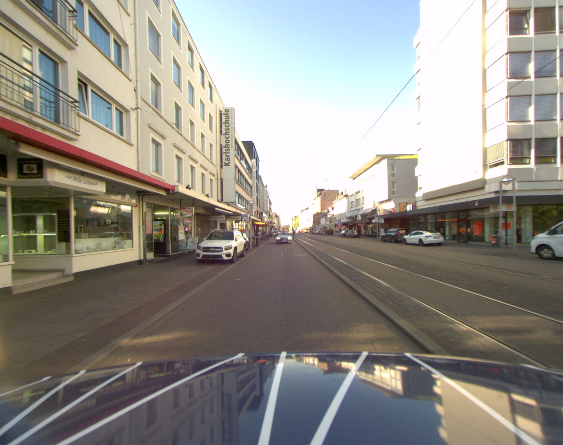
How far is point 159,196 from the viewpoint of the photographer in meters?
10.3

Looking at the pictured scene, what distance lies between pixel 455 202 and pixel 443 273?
1961cm

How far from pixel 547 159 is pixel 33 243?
3111 cm

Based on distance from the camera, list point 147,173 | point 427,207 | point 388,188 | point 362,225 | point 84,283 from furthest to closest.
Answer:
point 362,225 → point 388,188 → point 427,207 → point 147,173 → point 84,283

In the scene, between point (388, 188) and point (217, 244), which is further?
point (388, 188)

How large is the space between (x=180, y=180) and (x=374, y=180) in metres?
40.1

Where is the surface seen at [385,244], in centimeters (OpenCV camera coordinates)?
(1132, 238, 2604)

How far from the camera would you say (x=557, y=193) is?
17725 millimetres

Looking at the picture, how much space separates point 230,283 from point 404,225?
3689 centimetres

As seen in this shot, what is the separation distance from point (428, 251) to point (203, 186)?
1841cm

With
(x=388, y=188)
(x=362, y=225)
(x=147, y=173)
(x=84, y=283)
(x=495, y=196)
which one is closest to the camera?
(x=84, y=283)

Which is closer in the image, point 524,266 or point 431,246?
point 524,266

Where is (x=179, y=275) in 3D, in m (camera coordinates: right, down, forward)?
(-3.96, 2.04, 9.28)

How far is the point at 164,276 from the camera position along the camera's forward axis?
907cm

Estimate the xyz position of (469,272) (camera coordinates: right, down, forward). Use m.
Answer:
(6.53, 1.75, 8.20)

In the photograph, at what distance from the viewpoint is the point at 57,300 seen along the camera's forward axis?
19.4ft

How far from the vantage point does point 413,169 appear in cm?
3811

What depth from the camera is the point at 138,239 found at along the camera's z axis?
430 inches

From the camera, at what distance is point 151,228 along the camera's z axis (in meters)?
12.1

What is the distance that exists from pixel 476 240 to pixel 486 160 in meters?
8.67

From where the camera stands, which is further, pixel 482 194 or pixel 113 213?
pixel 482 194

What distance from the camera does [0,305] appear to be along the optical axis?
547 cm

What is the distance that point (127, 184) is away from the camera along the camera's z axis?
8.23 meters
